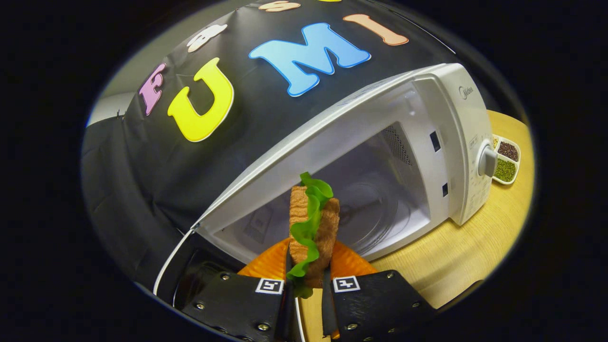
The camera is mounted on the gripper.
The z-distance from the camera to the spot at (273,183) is 4.8 inches.
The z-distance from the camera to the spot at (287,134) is 17.6 inches.
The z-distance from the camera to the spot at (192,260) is 4.4 inches.
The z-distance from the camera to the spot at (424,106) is 3.5 inches.
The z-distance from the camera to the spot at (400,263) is 6.4 inches.
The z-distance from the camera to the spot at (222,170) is 19.5 inches.
